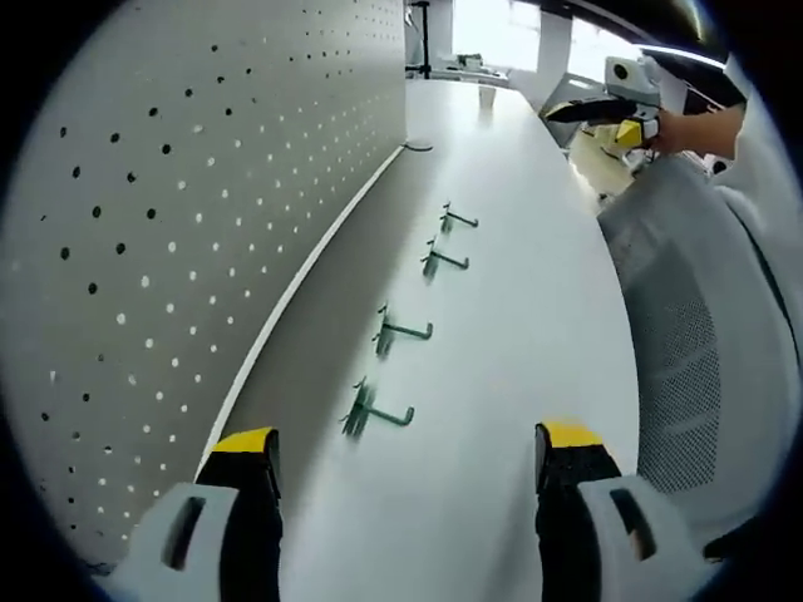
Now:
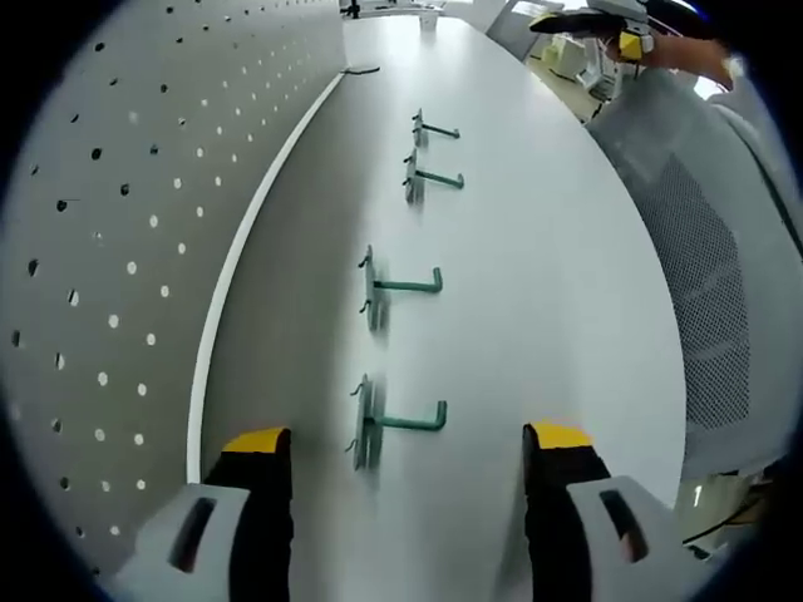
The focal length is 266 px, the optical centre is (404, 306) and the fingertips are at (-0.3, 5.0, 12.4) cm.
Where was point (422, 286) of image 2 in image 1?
[417, 332]
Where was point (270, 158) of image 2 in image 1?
[321, 230]
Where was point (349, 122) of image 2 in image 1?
[395, 201]
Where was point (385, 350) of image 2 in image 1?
[383, 367]
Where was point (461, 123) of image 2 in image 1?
[484, 212]
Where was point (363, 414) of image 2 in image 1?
[358, 401]
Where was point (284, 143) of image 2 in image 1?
[337, 217]
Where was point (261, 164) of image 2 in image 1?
[312, 235]
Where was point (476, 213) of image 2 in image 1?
[471, 290]
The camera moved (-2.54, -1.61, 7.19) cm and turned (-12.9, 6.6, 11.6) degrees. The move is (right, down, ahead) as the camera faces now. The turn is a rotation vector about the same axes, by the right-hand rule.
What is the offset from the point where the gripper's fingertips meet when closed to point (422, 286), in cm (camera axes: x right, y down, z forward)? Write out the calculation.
Match in image 1: (417, 332)
Lens distortion: small
With the camera's turn undone = (417, 332) rotated by (12.9, -6.6, -11.6) degrees = (385, 272)
Disparity in x = 385 - 422 = -37 px
Pixels from centre = 385 - 404 = -19 px
Depth = (focal length × move right - pixels from centre × move ahead) / disparity = (266 × (-2.54) - (-19) × 7.19) / (-37) = (-675.64 - (-136.61)) / (-37) = -539.03 / (-37) = 14.6 cm
Right of the camera = (x - centre x) × depth / focal length = (422 - 404) × 14.6 / 266 = 1.0 cm
Down from the camera = (y - centre y) × depth / focal length = (286 - 306) × 14.6 / 266 = -1.1 cm
From the fingertips = (right, down, depth) - fingertips = (1.0, -1.1, 14.6) - (-0.3, 5.0, 12.4) = (1.3, -6.1, 2.2) cm
Would the fingertips close on that exact spot? no
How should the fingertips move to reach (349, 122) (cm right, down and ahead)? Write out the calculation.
Match in image 1: (395, 201)
Lens distortion: too large to triangulate
Estimated depth ≈ 22.2 cm
Right of the camera ≈ -5.7 cm
Down from the camera ≈ -19.0 cm
From the fingertips = (right, down, depth) - fingertips = (-5.7, -19.0, 22.2) - (-0.3, 5.0, 12.4) = (-5.4, -24.0, 9.8) cm
Would the fingertips close on that exact spot? no
